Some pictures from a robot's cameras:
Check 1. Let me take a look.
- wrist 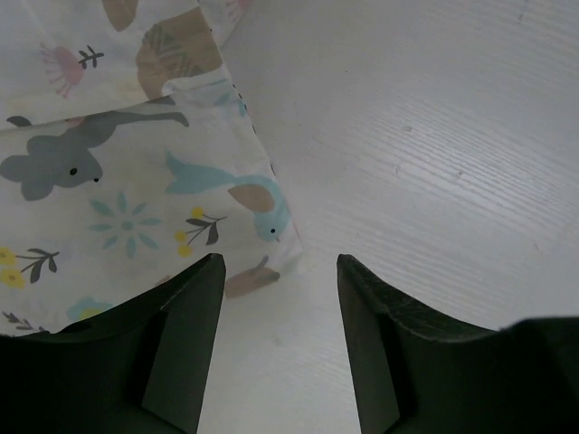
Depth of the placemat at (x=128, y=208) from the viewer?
Approx. 207 mm.

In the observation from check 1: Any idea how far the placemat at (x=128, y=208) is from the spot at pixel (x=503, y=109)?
Approx. 218 mm.

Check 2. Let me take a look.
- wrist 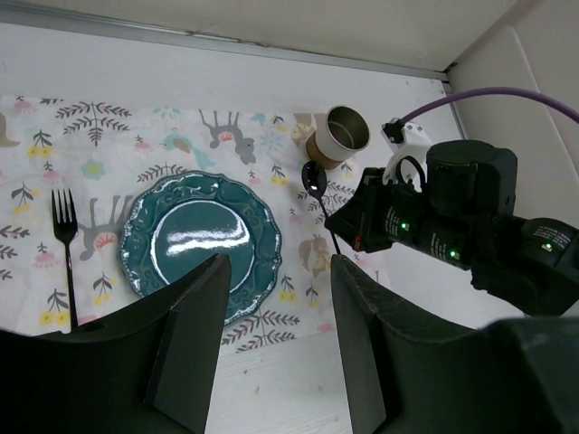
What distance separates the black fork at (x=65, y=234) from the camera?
Approx. 402 mm.

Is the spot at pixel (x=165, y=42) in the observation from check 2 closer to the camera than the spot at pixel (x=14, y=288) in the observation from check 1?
No.

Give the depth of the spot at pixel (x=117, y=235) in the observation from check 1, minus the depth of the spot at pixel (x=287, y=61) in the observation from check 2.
-421 mm.

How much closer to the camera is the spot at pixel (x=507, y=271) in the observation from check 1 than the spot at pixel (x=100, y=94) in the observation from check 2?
267 mm.

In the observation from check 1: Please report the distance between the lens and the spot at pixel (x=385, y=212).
Approx. 202 mm.

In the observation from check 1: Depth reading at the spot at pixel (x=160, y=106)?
Approx. 182 mm.

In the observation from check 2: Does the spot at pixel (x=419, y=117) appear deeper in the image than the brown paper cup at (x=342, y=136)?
Yes.

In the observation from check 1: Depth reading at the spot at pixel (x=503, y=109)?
Approx. 190 mm.

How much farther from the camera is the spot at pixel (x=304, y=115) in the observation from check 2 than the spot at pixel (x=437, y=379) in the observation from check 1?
553 mm.

